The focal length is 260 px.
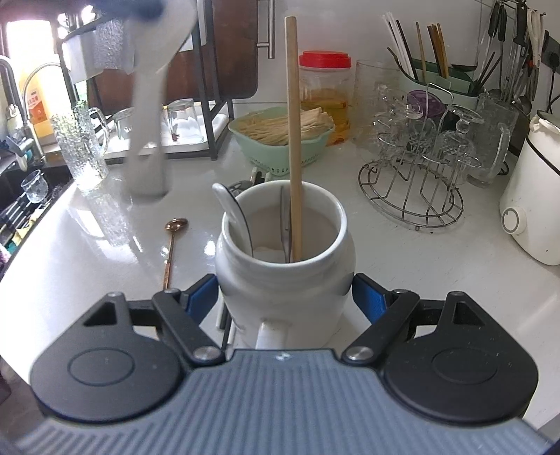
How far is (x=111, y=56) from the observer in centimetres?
31.0

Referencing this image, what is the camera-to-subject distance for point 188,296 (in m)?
0.10

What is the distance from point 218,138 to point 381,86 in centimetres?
30.0

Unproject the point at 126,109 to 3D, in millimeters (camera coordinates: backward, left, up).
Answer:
(-441, 334, 225)

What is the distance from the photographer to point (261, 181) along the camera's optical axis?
14.58 inches

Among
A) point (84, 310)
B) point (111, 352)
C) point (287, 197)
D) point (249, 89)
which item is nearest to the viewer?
point (111, 352)

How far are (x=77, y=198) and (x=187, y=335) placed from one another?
47.4cm

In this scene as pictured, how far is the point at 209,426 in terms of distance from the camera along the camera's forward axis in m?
0.03

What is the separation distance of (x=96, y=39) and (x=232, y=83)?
0.916ft

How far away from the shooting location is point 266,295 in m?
0.11

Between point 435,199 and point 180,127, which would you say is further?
point 180,127

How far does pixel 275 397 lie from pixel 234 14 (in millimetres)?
510

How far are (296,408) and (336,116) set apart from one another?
0.46 m

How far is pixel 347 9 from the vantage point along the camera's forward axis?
363 mm

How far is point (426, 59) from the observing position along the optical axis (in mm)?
397

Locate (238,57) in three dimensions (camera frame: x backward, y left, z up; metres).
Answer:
(-0.396, 0.080, 0.281)

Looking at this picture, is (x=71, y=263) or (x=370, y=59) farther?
(x=370, y=59)

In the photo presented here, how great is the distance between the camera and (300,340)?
0.418 ft

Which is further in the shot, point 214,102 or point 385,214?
point 214,102

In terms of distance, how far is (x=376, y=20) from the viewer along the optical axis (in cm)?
36.9

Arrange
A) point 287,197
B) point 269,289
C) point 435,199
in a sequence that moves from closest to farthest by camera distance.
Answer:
point 269,289 < point 287,197 < point 435,199

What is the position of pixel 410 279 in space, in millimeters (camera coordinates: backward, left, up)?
(-244, -134, -68)

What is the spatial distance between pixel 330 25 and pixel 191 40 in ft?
0.86
